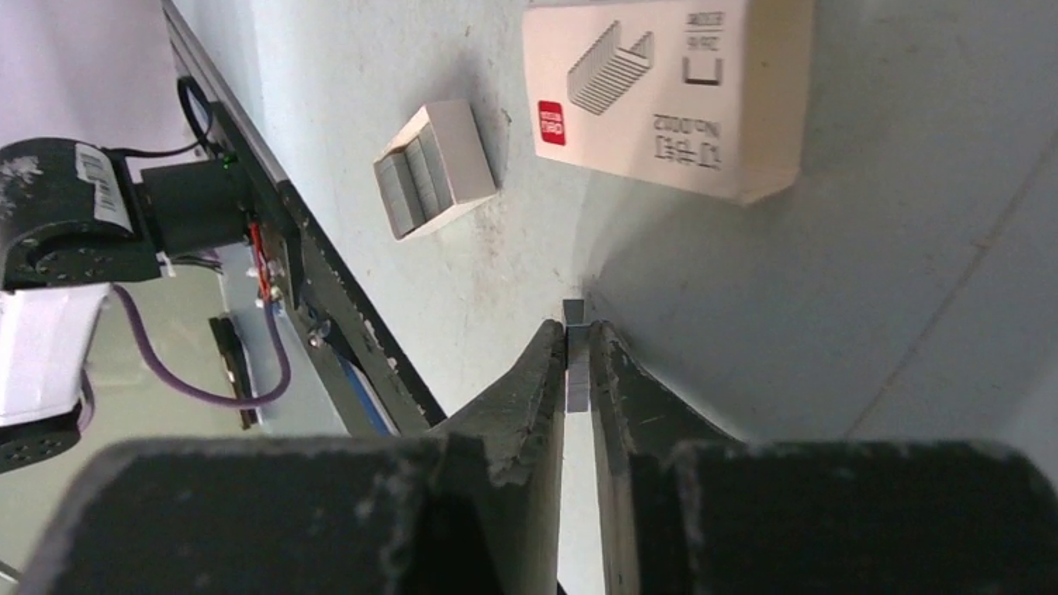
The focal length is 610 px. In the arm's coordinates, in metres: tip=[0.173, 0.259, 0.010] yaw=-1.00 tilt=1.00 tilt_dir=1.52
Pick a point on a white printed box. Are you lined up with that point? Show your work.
White printed box: pixel (668, 71)
Going straight down, the gripper lands at: (596, 324)
Gap right in the image ≈ 0.037 m
Gap up in the image ≈ 0.064 m
Image right, in the arm's axes = (cos(yaw), sin(yaw)) = (cos(-1.00), sin(-1.00)) = (0.540, -0.841)
Image up, in the arm's axes = (-sin(yaw), cos(yaw)) = (0.841, 0.540)
Move = gap right × image right + gap up × image up = 0.037 × (0.540, -0.841) + 0.064 × (0.841, 0.540) = (0.074, 0.003) m
Goal = tip + move = (0.173, 0.259) + (0.074, 0.003) = (0.247, 0.262) m
Length of the move = √(0.074² + 0.003²) = 0.074 m
Lined up (within 0.02 m)? 0.074 ≥ 0.02, so no
